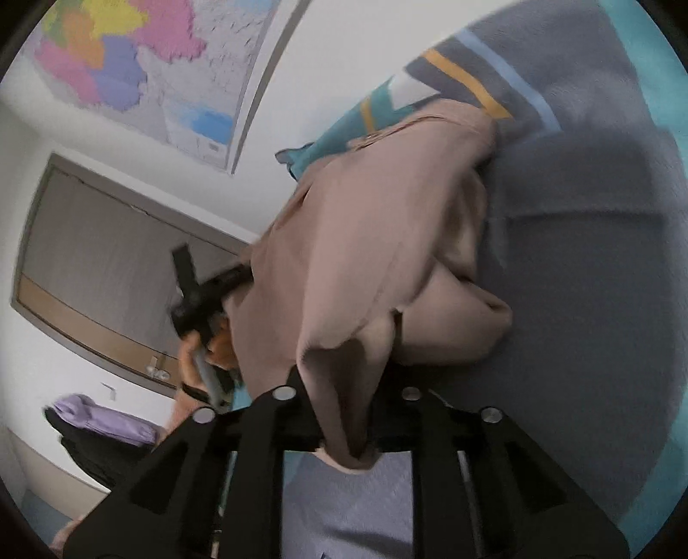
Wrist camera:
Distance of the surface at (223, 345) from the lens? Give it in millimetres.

It's about 319 millimetres away.

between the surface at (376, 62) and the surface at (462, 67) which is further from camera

Probably the surface at (376, 62).

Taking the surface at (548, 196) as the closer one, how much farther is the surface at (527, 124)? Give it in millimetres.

Estimated 20 millimetres.

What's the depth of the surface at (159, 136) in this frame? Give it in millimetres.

That's 404 millimetres.

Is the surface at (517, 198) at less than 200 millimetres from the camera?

Yes

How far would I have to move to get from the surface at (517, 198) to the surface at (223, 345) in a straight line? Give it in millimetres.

Best guess: 350 millimetres.

